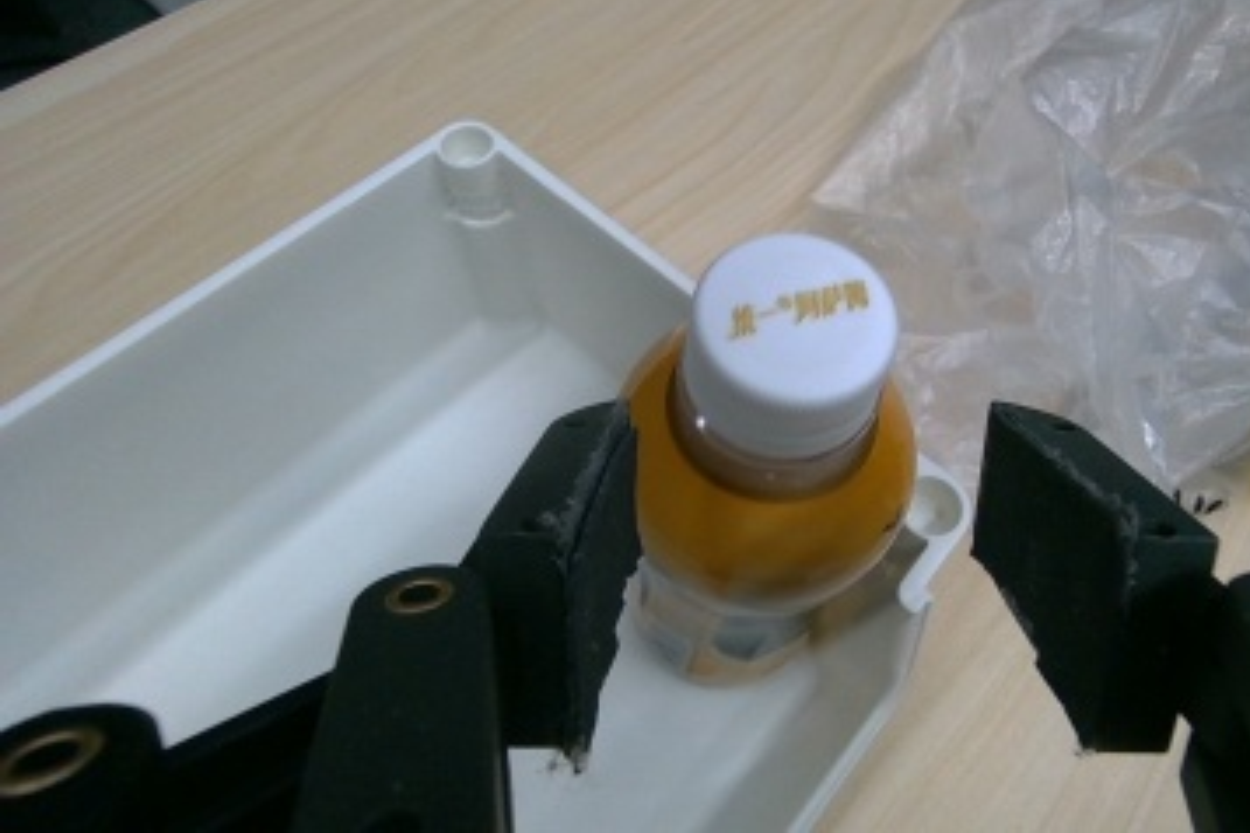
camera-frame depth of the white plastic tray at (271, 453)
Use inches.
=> approx. 9.7in
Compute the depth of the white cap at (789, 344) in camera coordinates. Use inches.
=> approx. 4.1in
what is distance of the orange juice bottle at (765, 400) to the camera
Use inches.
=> approx. 4.0in
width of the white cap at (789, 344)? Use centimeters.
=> approx. 2.7cm
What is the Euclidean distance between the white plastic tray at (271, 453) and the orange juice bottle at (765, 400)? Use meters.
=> approx. 0.215m
